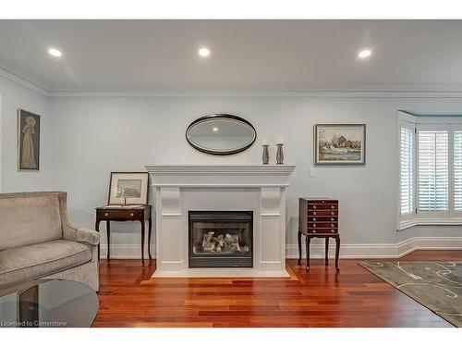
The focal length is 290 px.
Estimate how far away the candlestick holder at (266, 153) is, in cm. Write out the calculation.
Opposite edges: (265, 144), (265, 164)
Physical size: about 25.7 cm
Size in the image = 164 - 144 = 20 px
Distance = focal length * physical size / size in the image = 290 * 25.7 / 20 = 372.6 cm
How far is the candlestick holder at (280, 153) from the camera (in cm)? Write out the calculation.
Opposite edges: (279, 143), (279, 164)
Physical size: about 26.3 cm
Size in the image = 164 - 143 = 21 px
Distance = focal length * physical size / size in the image = 290 * 26.3 / 21 = 363.2 cm
